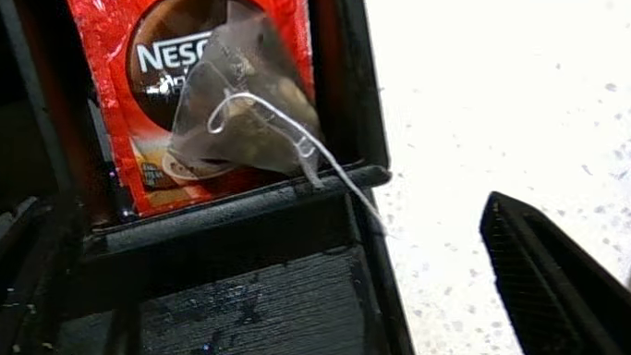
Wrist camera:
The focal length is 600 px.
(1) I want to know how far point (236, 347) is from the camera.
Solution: Roughly 21.1cm.
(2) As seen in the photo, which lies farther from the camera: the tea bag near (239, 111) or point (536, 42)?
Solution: Point (536, 42).
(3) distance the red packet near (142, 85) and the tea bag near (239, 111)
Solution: Roughly 3.2cm.
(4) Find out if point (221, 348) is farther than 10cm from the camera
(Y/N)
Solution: Y.
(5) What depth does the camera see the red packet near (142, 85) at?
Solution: Roughly 17.2cm.
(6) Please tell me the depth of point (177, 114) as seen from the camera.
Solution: Roughly 17.7cm.
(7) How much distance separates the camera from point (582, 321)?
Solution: Roughly 9.1cm.
